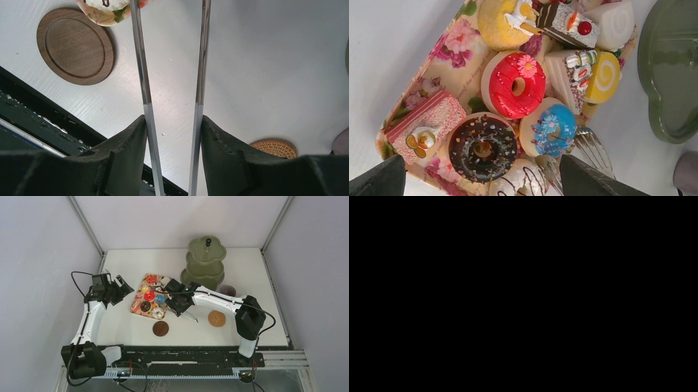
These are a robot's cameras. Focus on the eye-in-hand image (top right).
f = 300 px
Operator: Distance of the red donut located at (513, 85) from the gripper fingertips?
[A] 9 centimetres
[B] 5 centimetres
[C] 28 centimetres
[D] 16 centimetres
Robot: D
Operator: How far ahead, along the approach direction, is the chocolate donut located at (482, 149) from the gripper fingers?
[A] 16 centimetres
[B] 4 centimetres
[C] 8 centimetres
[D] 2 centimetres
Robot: C
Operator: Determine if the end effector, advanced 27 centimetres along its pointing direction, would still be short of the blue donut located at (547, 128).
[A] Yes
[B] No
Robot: B
